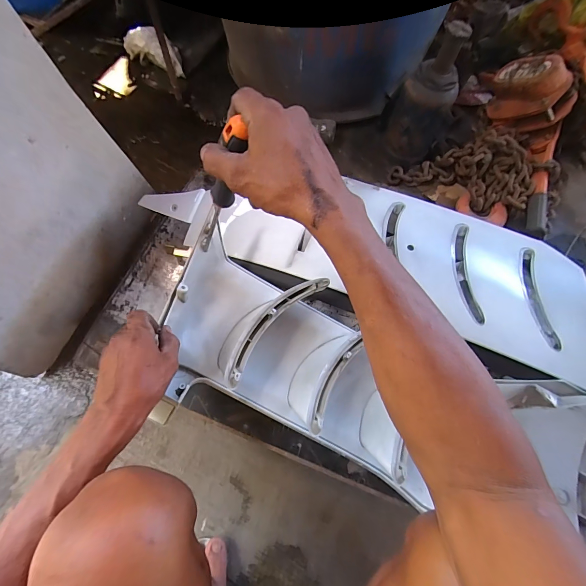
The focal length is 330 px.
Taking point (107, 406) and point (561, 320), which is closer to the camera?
point (107, 406)

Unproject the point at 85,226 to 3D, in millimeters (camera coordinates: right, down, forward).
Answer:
(-382, -124, 605)

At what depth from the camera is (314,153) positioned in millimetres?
257

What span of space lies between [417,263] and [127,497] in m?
0.510

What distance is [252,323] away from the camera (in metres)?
0.491

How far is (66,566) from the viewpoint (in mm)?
210

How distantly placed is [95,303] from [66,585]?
55.5 cm

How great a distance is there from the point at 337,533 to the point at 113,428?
41.6cm

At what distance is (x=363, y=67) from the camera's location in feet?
2.351

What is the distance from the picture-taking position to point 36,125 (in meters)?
0.496

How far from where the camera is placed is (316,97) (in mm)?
749

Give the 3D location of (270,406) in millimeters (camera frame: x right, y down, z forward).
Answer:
(-35, 176, 506)

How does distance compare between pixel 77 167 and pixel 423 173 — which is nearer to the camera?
pixel 77 167

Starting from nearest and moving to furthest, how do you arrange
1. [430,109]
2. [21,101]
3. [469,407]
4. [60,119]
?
[469,407] < [21,101] < [60,119] < [430,109]

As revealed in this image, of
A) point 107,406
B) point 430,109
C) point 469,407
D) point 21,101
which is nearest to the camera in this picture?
point 469,407

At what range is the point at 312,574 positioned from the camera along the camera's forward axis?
518 millimetres

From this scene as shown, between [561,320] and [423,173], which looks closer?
[561,320]

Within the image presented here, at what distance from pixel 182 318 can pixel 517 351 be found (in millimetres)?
536

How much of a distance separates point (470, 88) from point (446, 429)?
3.375 feet

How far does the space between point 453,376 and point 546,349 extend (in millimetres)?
425

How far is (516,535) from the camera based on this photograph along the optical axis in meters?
0.190

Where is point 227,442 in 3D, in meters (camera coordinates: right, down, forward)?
(-0.115, 0.264, 0.578)

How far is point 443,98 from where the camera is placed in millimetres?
651
